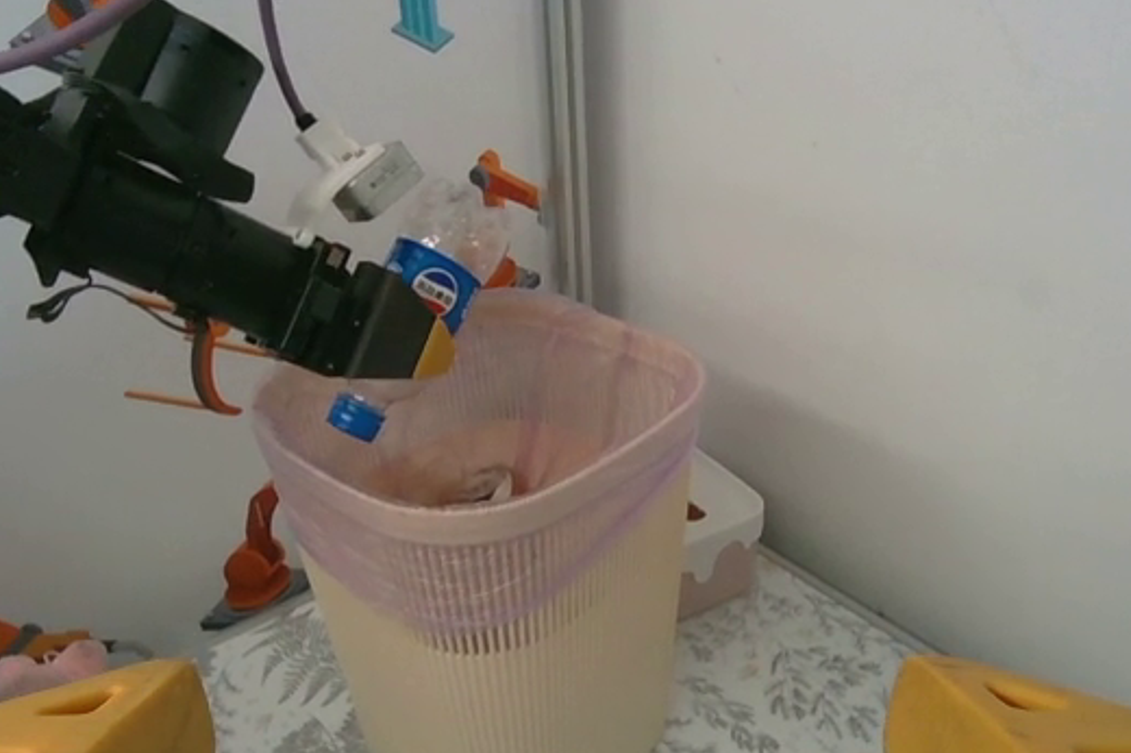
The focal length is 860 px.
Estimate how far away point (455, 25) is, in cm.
78.6
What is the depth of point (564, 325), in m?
0.61
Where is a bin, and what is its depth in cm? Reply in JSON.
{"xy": [505, 632], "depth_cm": 45.9}
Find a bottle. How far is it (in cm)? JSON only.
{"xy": [451, 244], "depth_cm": 47.9}
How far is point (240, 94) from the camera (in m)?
0.42
